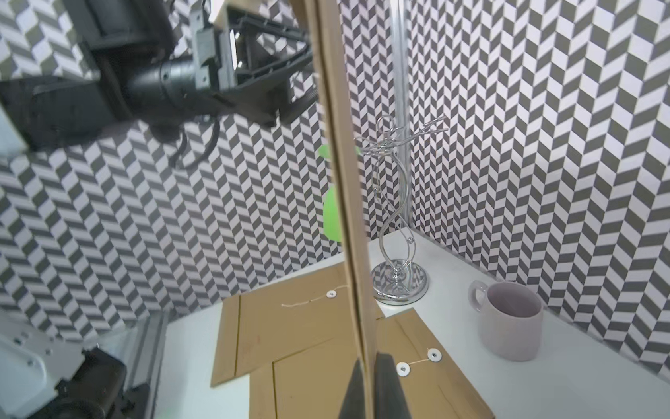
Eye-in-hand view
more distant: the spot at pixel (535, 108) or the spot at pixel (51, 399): the spot at pixel (535, 108)
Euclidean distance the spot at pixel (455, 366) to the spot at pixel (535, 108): 44.7 cm
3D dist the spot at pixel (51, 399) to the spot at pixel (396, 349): 47.0 cm
